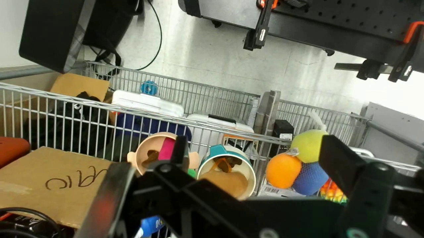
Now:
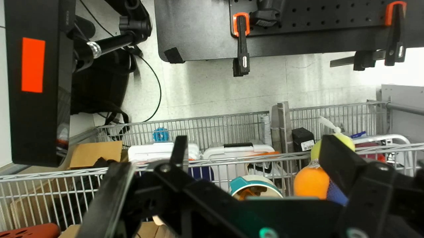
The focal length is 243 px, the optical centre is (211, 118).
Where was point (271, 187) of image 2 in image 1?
[247, 162]
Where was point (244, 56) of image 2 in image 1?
[263, 29]
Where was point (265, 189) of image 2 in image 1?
[240, 162]
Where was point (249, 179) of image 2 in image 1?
[228, 150]
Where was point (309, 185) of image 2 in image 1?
[281, 170]
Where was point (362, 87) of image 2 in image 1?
[351, 99]
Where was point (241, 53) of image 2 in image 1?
[261, 24]
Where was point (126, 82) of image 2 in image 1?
[127, 24]
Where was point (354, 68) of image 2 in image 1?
[357, 75]
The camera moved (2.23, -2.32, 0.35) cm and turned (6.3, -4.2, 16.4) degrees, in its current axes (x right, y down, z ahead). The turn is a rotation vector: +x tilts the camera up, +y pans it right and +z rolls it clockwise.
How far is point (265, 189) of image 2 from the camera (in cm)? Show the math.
Same point in image 1: (240, 162)
Lens distortion: small
Without the rotation = (240, 162) rotated by (-6.3, 4.2, -16.4) degrees = (275, 178)
Disparity in y = 178 - 189 = -11 px
Pixels from centre = 178 - 118 = 60 px
Depth = (focal length * move down - pixels from centre * move ahead) / disparity = (243 * (-2.32) - 60 * 0.35) / (-11) = (-563.76 - 21) / (-11) = -584.76 / (-11) = 53.2 cm
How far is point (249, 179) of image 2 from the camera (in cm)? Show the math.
Same point in image 1: (228, 150)
Lens distortion: small
Without the rotation = (228, 150) rotated by (-6.3, 4.2, -16.4) degrees = (259, 169)
Disparity in x = 259 - 249 = 10 px
Pixels from centre = 259 - 211 = 48 px
Depth = (focal length * move right - pixels from centre * move ahead) / disparity = (243 * 2.23 - 48 * 0.35) / 10 = (541.89 - 16.8) / 10 = 525.09 / 10 = 52.5 cm
